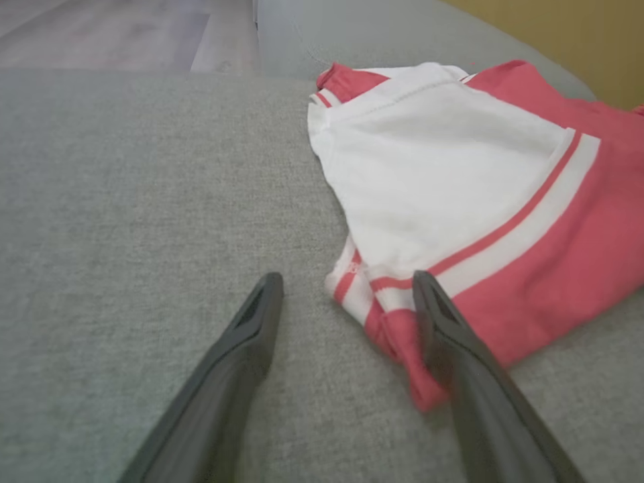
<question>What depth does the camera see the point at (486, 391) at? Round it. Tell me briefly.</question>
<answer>Somewhere near 6 centimeters.</answer>
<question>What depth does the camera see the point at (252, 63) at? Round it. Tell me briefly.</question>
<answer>Somewhere near 136 centimeters.</answer>
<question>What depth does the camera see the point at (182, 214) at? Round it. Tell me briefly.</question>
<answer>Somewhere near 12 centimeters.</answer>
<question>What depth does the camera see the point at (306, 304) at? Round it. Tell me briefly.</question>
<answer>Somewhere near 10 centimeters.</answer>
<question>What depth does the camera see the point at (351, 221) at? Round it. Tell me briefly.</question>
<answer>Somewhere near 12 centimeters.</answer>
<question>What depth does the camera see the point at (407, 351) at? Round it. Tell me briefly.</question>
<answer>Somewhere near 9 centimeters.</answer>
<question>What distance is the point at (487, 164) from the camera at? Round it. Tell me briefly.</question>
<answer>Approximately 15 centimeters.</answer>
